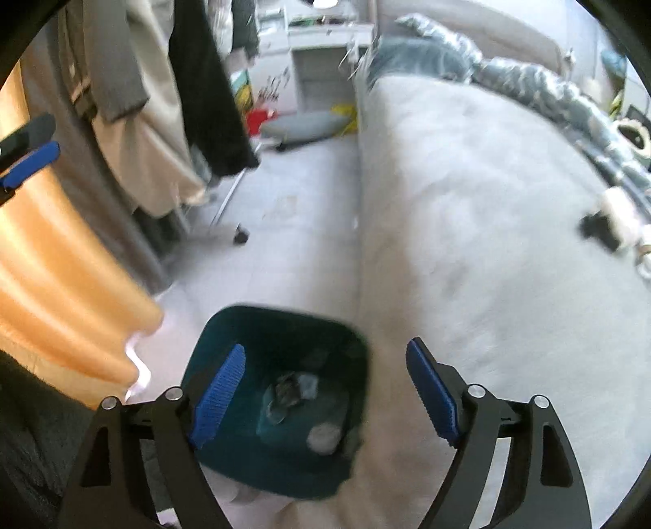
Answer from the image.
(1) please estimate depth for pixel (324, 368)
Solution: Pixel (324, 368) lies at roughly 18.5in from the camera.
(2) What's farther from the viewpoint: the bed at (468, 244) or the floor at (293, 212)?
Solution: Measured from the camera, the farther of the bed at (468, 244) and the floor at (293, 212) is the floor.
(3) the depth at the dark teal bin at (281, 407)?
Solution: Along the camera's viewing axis, the dark teal bin at (281, 407) is 18.3in out.
(4) I want to know how far pixel (478, 286) is from the camera.
Solution: Relative to the camera, pixel (478, 286) sits at a depth of 5.7in.
(5) Between pixel (261, 178) and pixel (318, 426), which is at greater depth?
Solution: Depth comparison of pixel (261, 178) and pixel (318, 426): the farther is pixel (261, 178).
(6) Ranking pixel (379, 473) and pixel (298, 409) by distance from the camera, which comes out farther?
Solution: Measured from the camera, the farther of pixel (379, 473) and pixel (298, 409) is pixel (298, 409).
(7) The dark teal bin at (281, 407) and pixel (506, 285): distance?
Solution: The dark teal bin at (281, 407) and pixel (506, 285) are 18.7in apart.
